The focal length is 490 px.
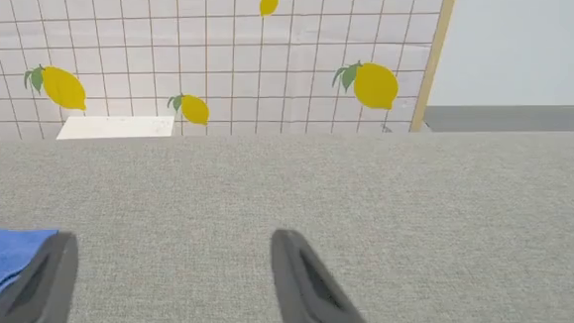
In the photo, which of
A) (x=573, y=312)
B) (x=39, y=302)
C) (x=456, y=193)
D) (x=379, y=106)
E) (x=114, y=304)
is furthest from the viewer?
(x=379, y=106)

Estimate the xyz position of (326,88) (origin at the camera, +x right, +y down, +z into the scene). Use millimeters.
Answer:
(67, -133, 963)

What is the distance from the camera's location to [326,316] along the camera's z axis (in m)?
0.089

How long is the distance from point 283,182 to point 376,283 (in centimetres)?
11.7

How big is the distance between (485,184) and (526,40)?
2.903 feet

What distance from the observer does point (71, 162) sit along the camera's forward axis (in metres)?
0.391

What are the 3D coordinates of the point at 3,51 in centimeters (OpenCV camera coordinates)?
(-51.9, -21.5, 83.2)

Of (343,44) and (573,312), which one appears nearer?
(573,312)

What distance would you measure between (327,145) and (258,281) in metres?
0.186

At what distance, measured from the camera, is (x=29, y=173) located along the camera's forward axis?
0.369 meters

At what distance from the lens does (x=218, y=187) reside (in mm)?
366

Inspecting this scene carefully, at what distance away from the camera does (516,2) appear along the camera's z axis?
1.128 m

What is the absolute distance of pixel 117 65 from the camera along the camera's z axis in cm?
88.1

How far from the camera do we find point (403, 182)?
394 mm

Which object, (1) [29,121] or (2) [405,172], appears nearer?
(2) [405,172]

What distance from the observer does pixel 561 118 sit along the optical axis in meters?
1.284

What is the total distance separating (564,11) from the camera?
1.154 m

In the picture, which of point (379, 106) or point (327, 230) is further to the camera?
point (379, 106)

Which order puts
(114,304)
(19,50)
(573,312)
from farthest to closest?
(19,50), (573,312), (114,304)

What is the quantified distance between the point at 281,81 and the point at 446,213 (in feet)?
2.044

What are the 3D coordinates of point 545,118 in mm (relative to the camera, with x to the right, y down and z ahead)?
(565, -91, 1280)

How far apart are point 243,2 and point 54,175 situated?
57.5 cm

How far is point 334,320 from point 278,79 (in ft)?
2.862
